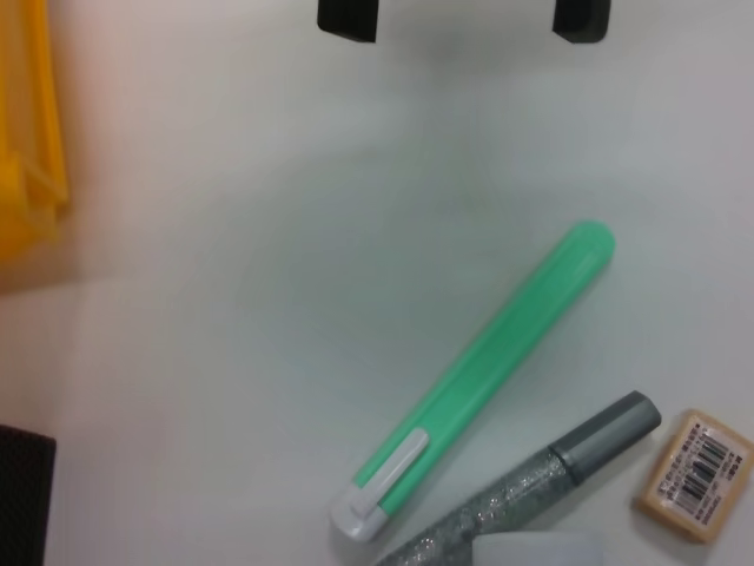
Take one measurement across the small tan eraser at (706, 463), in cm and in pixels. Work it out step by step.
Physical span ≈ 3.2 cm
Endpoints: (670, 527), (728, 428)
Span in pixels = √((728 - 670)² + (527 - 428)²) = 115 px
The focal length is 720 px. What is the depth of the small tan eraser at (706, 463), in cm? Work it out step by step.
Depth = focal length · physical span / span in pixels = 720 · 3.2 / 115 = 20.0 cm
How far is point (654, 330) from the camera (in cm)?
23.8
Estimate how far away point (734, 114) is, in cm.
26.2
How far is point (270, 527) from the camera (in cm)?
22.5
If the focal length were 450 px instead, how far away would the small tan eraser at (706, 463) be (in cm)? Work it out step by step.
Depth = focal length · physical span / span in pixels = 450 · 3.2 / 115 = 12.5 cm
